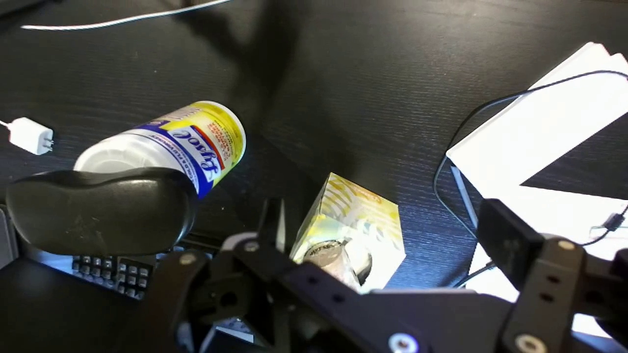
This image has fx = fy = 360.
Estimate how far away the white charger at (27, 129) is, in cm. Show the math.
Physical size ≈ 4.8 cm
Opposite edges: (20, 147), (32, 120)
Size in the image = sqrt((32 - 20)^2 + (147 - 120)^2) = 30 px
Distance from the camera = focal length * physical size / size in the image = 360 * 4.8 / 30 = 57.6 cm
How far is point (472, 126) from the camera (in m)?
0.477
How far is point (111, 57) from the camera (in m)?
0.512
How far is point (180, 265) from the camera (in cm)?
10.4
